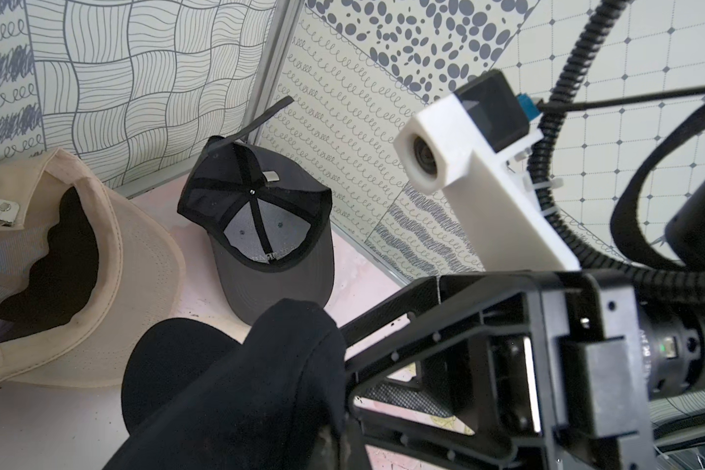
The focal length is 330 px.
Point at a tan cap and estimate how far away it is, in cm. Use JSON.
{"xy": [24, 281], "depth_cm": 35.5}
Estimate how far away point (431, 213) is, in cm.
65.7
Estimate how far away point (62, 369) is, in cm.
29.6
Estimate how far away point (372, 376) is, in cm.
11.7
